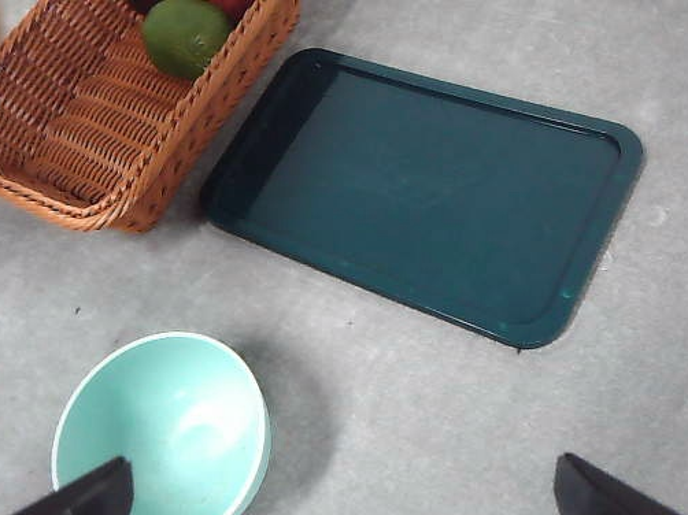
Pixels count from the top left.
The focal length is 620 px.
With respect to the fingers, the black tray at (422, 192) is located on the right.
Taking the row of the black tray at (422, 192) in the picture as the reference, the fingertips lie below it.
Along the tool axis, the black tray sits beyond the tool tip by 12.3 in.
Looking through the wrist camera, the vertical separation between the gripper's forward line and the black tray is 0.3 in up.
